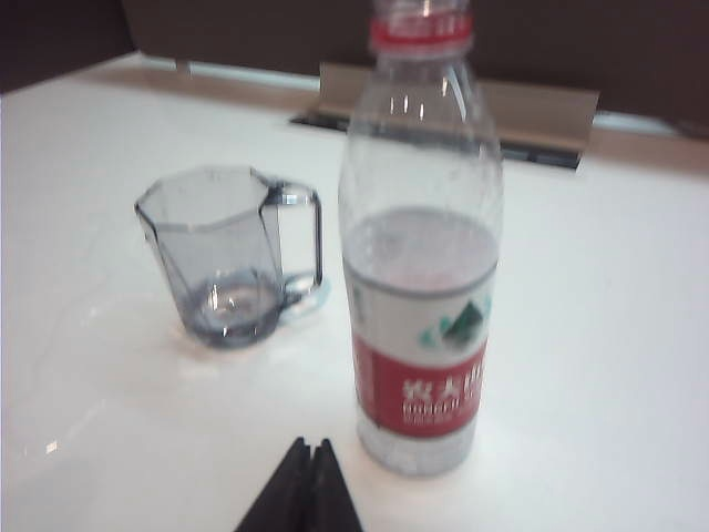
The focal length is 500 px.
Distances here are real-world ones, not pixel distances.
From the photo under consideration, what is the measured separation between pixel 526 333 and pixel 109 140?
0.577 m

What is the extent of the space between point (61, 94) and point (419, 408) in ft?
2.808

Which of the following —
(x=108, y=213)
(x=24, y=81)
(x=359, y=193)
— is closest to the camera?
(x=359, y=193)

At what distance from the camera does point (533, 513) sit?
0.798 ft

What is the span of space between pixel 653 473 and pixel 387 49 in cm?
24.5

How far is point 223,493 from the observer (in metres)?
0.258

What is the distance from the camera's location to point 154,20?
0.855 metres

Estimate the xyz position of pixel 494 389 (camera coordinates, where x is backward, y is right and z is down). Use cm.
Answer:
(-30.4, 8.1, 7.5)

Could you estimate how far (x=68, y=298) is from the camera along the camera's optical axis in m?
0.392

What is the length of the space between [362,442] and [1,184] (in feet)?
1.730

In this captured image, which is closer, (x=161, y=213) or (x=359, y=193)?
(x=359, y=193)

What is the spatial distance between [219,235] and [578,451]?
0.741 ft

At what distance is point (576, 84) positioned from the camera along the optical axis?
0.595m

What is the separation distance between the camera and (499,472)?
0.261m

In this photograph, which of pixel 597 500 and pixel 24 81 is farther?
pixel 24 81

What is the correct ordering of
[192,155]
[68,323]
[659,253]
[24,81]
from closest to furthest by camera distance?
[68,323], [659,253], [192,155], [24,81]

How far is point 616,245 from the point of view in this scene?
42.0 centimetres

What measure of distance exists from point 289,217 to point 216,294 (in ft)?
0.596

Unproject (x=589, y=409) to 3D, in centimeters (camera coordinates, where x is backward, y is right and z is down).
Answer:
(-29.0, 13.1, 8.3)

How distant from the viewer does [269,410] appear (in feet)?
0.979

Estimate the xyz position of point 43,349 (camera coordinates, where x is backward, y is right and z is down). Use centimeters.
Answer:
(-34.7, -21.7, 5.8)

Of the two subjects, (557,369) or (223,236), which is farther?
(557,369)

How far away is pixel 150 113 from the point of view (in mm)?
728
